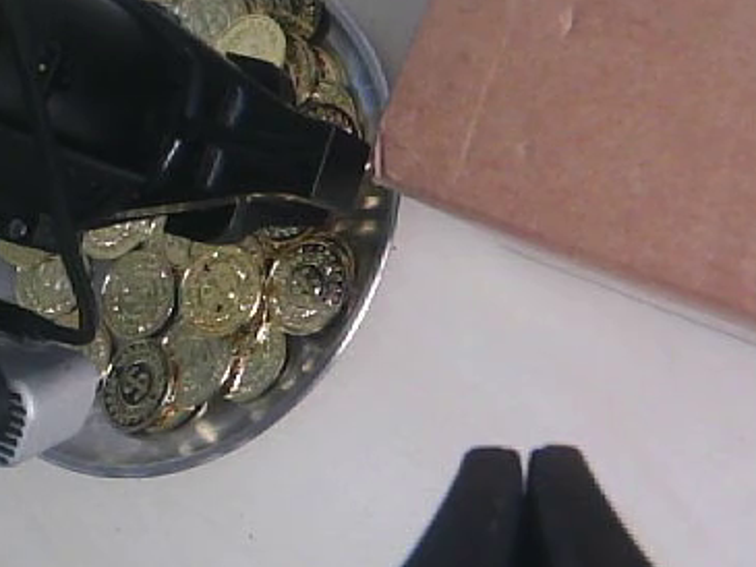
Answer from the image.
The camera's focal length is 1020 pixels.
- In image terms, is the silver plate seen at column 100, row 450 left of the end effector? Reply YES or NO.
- YES
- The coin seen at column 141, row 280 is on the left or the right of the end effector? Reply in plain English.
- The side of the gripper that the coin seen at column 141, row 280 is on is the left.
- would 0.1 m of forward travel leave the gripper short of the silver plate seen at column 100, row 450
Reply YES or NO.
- YES
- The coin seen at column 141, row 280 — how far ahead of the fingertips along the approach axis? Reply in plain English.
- The remaining forward travel before the fingers are even with the coin seen at column 141, row 280 is 0.264 m.
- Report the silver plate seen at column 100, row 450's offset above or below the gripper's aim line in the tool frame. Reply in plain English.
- The TCP, moving up or down in the end effector's frame to center on the silver plate seen at column 100, row 450, needs to go 0.135 m down.
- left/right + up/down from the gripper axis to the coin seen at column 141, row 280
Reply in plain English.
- The alignment correction needed for the coin seen at column 141, row 280 in the tool frame is 0.143 m left and 0.079 m down.
